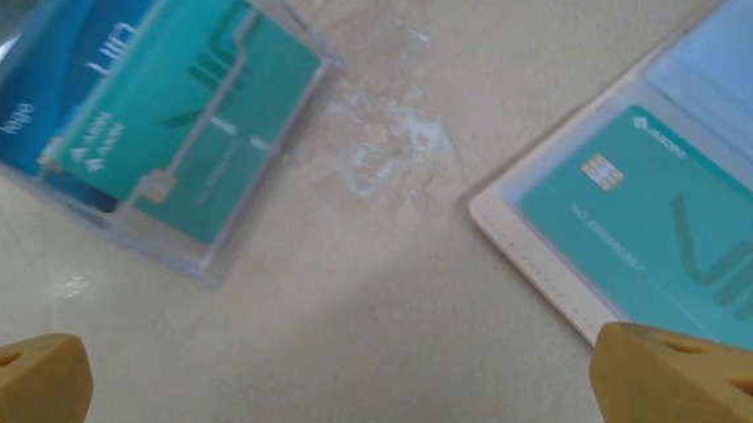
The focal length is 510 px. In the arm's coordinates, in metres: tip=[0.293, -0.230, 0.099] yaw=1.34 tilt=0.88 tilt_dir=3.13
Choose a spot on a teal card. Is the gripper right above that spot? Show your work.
Teal card: at (649, 221)
Spot straight below the gripper: (397, 362)
Gap right in the picture: about 0.082 m
Gap up in the picture: about 0.040 m
Picture right, in the arm's axes = (cos(yaw), sin(yaw)) = (cos(1.34), sin(1.34)) = (0.229, 0.973)
Picture up, in the arm's axes = (-sin(yaw), cos(yaw)) = (-0.973, 0.229)
Move = gap right * picture right + gap up * picture up = 0.082 * (0.229, 0.973) + 0.040 * (-0.973, 0.229) = (-0.020, 0.089) m
Target = tip + move = (0.293, -0.230) + (-0.020, 0.089) = (0.273, -0.141) m
Length of the move = sqrt((-0.020)^2 + 0.089^2) = 0.091 m
Lined up (within 0.02 m)? 0.091 >= 0.02, so no
